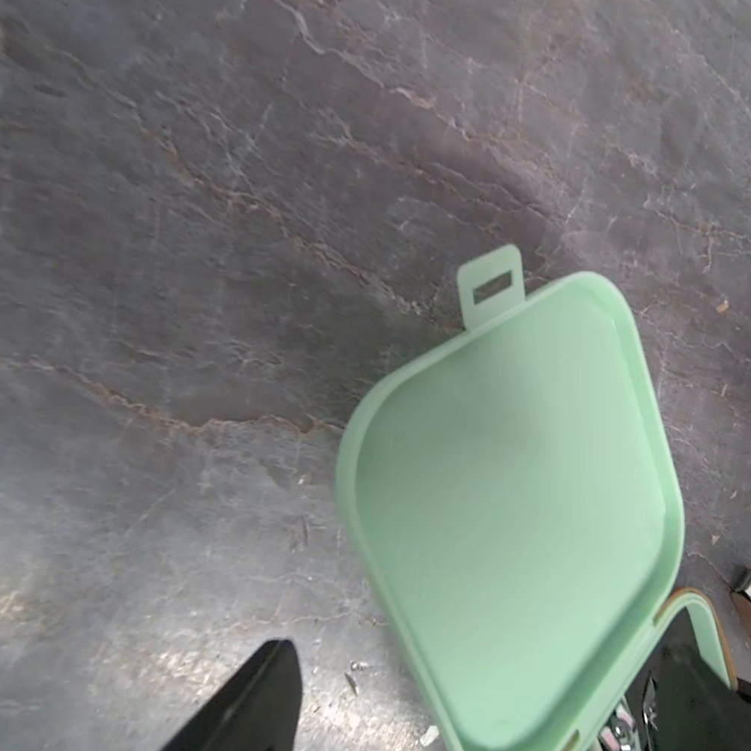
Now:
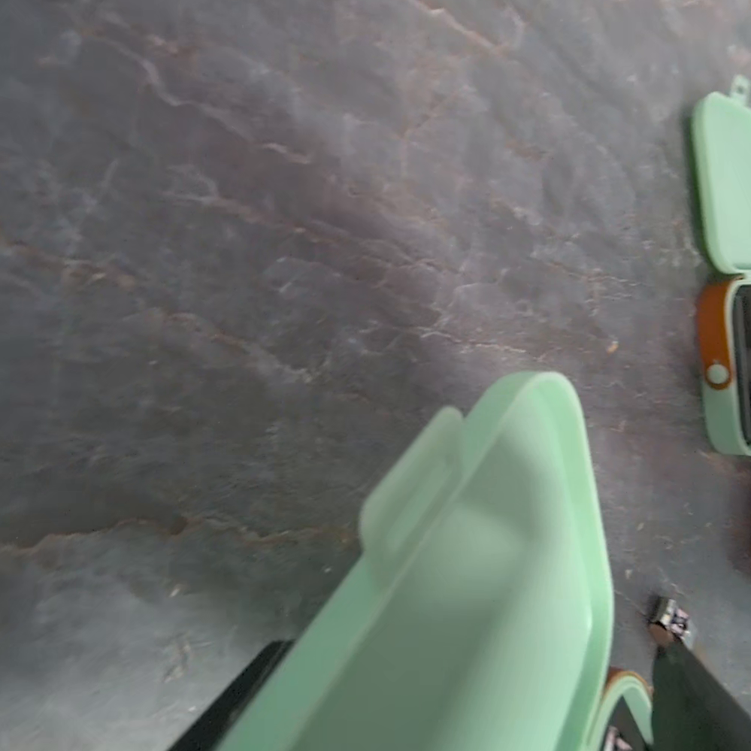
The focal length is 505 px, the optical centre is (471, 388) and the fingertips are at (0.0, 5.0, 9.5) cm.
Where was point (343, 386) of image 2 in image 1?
[449, 320]
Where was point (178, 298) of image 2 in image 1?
[315, 230]
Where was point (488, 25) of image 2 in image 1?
out of view
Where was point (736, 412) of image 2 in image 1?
out of view
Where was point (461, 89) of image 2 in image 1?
[584, 29]
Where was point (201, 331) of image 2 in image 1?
[332, 260]
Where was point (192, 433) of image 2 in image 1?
[321, 349]
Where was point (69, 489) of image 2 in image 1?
[227, 384]
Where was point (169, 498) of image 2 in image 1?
[300, 402]
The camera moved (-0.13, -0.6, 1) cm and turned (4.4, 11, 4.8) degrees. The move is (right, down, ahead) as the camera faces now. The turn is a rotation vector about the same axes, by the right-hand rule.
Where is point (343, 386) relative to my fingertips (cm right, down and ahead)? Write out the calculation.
Same point in image 1: (449, 320)
Lens distortion: small, but non-square pixels can throw off triangulation
Estimated depth ≈ 16.7 cm
Right of the camera = (x − centre x) × depth / focal length = (343 − 471) × 16.7 / 505 = -4.2 cm
Down from the camera = (y − centre y) × depth / focal length = (386 − 388) × 16.7 / 505 = -0.1 cm
Offset = (right, down, depth) − fingertips = (-4.2, -0.1, 16.7) − (0.0, 5.0, 9.5) = (-4.2, -5.1, 7.2) cm
Would closing now pinch that exact spot? no
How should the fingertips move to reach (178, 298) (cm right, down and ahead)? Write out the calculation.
Same point in image 1: (315, 230)
Lens distortion: small, but non-square pixels can throw off triangulation
Estimated depth ≈ 13.8 cm
Right of the camera ≈ -8.0 cm
Down from the camera ≈ -2.3 cm
Offset = (right, down, depth) − fingertips = (-8.0, -2.3, 13.8) − (0.0, 5.0, 9.5) = (-8.0, -7.3, 4.3) cm
Would closing now pinch that exact spot? no
